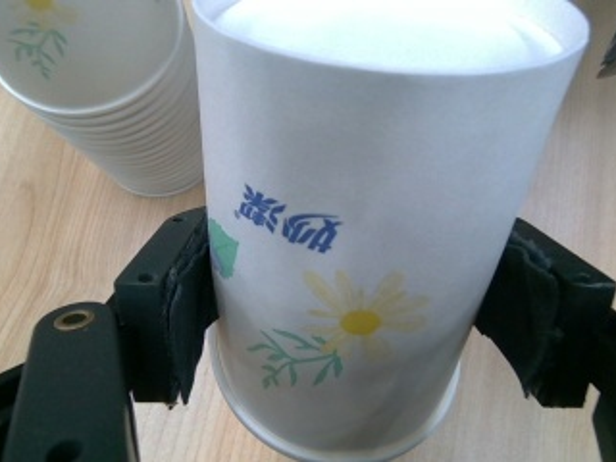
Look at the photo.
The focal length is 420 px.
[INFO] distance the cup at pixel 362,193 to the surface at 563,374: 0.05 m
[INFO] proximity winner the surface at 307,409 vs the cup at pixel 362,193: the cup at pixel 362,193
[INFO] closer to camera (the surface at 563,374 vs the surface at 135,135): the surface at 563,374
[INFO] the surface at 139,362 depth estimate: 0.07 m
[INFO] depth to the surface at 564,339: 0.07 m
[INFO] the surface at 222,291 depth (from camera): 0.08 m
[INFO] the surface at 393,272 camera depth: 0.07 m
